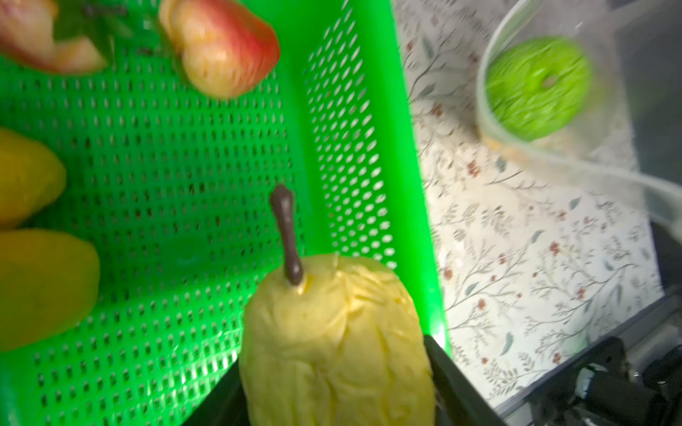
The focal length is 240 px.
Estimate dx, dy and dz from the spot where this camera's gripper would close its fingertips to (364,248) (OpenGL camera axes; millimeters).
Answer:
(17, 29, -66)

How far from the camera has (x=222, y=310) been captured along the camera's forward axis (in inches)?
6.92

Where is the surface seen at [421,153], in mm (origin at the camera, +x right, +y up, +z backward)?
(85, 58, -251)

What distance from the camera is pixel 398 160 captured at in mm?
126

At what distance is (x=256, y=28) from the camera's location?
0.529ft

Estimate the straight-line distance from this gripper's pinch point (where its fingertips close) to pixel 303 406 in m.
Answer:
0.039

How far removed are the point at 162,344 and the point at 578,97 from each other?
321 millimetres

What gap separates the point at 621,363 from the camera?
34.5cm

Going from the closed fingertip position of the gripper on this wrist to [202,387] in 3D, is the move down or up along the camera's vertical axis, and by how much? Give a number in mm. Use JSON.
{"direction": "down", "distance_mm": 63}

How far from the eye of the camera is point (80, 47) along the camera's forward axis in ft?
0.416

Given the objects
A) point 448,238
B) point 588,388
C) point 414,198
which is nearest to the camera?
point 414,198

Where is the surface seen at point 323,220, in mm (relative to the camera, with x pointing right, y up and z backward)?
(-14, -6, -196)

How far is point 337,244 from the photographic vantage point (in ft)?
0.620

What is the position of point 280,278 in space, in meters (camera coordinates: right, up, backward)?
(-0.017, -0.017, -0.068)

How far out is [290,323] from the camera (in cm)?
6.2

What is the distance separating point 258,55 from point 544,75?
193mm

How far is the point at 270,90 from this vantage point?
199 mm

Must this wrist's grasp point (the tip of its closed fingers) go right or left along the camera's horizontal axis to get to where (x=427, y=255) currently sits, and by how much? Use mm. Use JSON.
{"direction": "right", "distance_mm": 46}

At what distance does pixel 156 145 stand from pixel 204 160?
0.031 meters

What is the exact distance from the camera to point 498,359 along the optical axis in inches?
10.65

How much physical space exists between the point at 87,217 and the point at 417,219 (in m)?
0.204

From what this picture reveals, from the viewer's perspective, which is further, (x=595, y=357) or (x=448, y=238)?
(x=595, y=357)

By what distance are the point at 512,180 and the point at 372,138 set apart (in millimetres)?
250

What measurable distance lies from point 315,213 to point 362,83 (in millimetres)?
101

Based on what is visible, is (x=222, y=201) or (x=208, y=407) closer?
(x=208, y=407)

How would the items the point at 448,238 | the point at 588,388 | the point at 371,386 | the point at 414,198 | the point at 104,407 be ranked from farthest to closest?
the point at 588,388
the point at 448,238
the point at 104,407
the point at 414,198
the point at 371,386

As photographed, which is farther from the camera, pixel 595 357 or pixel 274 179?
pixel 595 357
